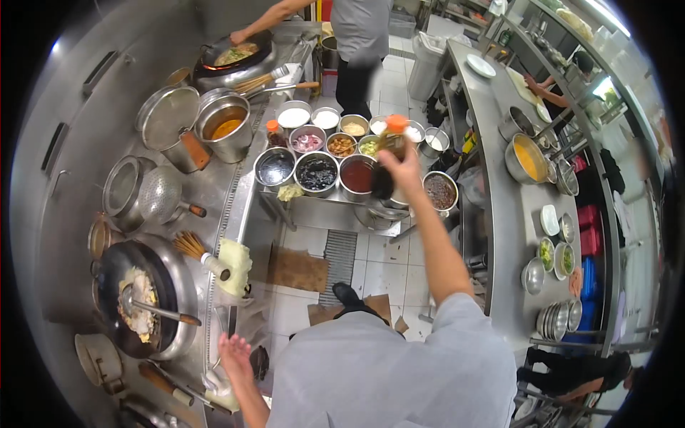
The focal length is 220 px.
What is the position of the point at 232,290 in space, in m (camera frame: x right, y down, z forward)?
(-0.388, 0.263, 0.648)

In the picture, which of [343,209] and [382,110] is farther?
[382,110]

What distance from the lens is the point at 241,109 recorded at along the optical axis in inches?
31.46

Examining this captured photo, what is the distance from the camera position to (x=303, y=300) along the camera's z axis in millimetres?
1425

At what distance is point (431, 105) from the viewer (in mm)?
1758

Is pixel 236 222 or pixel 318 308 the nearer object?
pixel 236 222

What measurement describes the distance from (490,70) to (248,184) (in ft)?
5.581

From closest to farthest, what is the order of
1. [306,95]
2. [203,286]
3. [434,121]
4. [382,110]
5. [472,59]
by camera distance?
[203,286] < [472,59] < [306,95] < [434,121] < [382,110]

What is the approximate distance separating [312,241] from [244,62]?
4.284ft

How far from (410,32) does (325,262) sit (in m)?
3.859

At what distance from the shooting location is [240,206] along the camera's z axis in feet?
2.454

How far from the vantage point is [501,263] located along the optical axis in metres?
0.660

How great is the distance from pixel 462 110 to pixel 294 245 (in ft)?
5.214

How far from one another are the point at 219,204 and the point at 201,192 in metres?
0.114

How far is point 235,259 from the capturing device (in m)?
0.683

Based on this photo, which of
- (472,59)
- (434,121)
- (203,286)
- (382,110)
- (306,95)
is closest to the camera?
(203,286)

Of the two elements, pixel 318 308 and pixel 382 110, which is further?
pixel 382 110

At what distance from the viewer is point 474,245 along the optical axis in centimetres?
102.8

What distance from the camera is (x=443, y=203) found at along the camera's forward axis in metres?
0.767

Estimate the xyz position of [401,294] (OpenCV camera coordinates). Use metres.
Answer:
(0.415, 0.595, 1.505)

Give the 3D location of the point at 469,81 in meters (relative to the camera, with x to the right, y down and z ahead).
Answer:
(0.796, -0.858, 1.053)

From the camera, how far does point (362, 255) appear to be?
1575mm

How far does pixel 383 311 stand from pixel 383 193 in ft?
4.048
